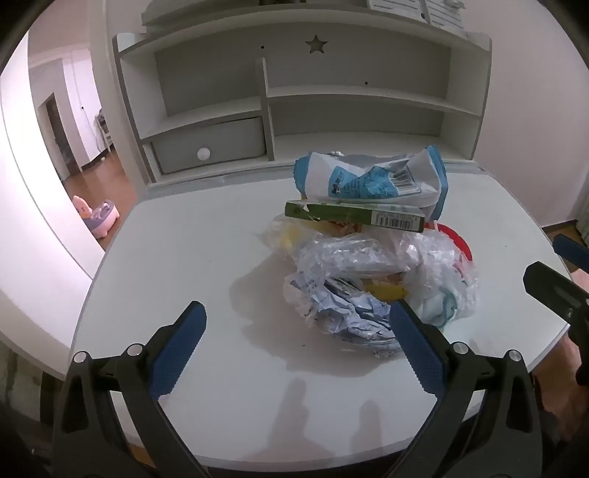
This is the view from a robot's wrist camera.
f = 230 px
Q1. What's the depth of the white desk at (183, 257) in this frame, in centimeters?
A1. 24.9 cm

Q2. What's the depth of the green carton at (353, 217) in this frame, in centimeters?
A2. 14.9 cm

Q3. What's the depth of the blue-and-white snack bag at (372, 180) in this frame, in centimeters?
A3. 18.6 cm

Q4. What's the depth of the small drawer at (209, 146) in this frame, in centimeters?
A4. 37.7 cm

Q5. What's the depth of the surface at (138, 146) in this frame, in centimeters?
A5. 33.1 cm

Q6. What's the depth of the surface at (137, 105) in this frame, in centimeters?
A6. 29.2 cm

